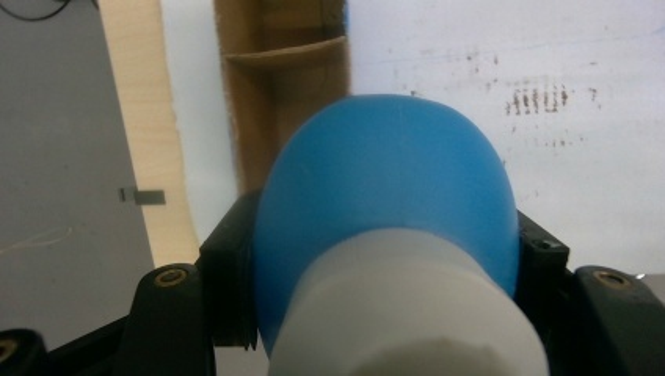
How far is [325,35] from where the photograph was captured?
0.406 meters

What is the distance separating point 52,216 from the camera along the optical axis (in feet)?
3.941

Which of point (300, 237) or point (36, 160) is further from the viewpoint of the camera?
point (36, 160)

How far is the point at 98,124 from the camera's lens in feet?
3.664

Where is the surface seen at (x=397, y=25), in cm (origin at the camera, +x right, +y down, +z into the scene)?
(7.6, -19.2, 40.0)

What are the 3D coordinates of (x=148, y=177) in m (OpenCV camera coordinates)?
(-0.262, -0.015, 0.481)

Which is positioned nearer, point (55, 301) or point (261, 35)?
point (261, 35)

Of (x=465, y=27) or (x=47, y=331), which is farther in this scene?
(x=47, y=331)

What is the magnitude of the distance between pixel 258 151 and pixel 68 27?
115.9cm

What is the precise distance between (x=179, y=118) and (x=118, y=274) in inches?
41.88

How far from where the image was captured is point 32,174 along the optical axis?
1175mm

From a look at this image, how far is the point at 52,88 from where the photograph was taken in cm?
110.9

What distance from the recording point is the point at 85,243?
47.84 inches

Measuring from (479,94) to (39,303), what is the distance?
5.409ft

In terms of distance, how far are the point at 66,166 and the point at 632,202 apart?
148.9cm

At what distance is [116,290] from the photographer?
1.253 meters

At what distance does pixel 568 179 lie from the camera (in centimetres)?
42.8
